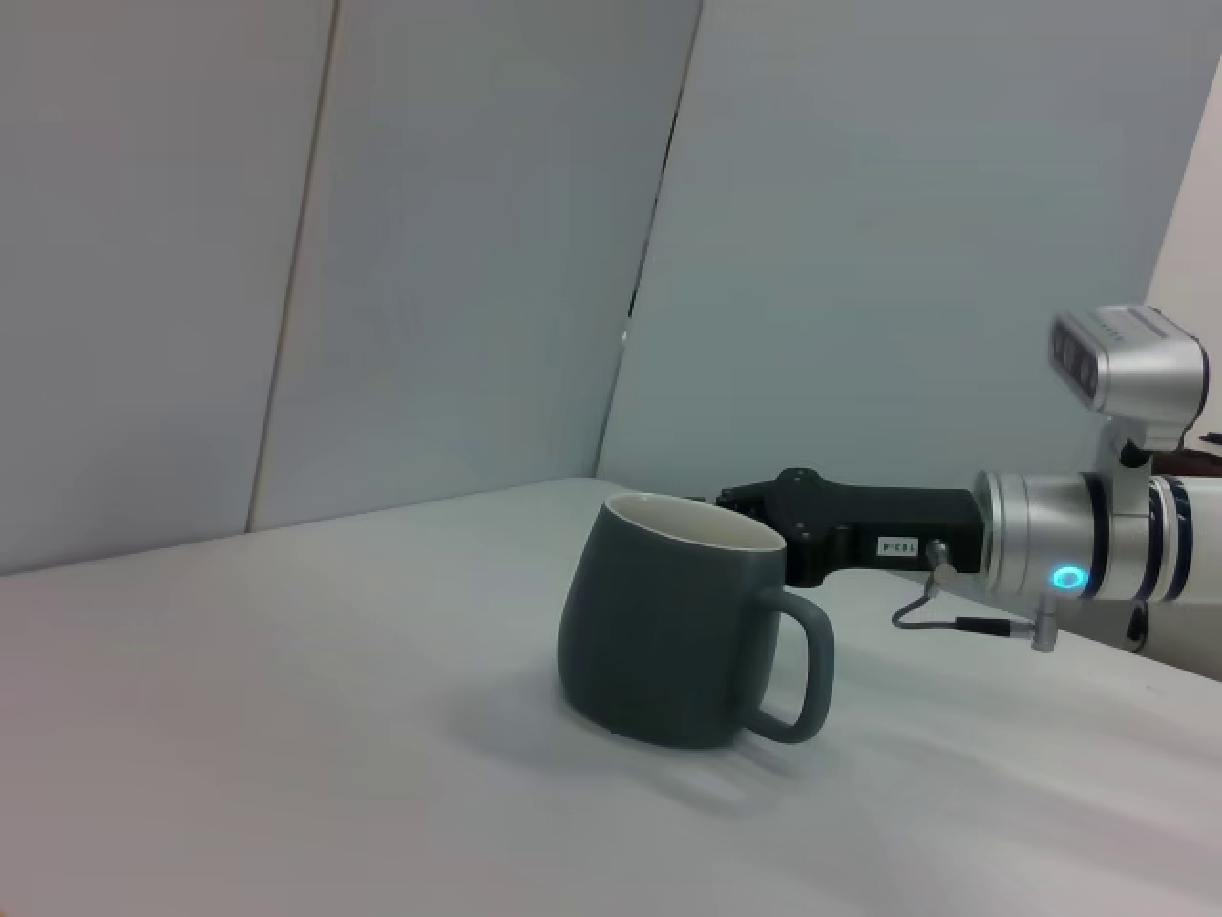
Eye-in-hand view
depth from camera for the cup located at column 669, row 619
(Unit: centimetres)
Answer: 47.2 centimetres
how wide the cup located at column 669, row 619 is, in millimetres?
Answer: 116 millimetres
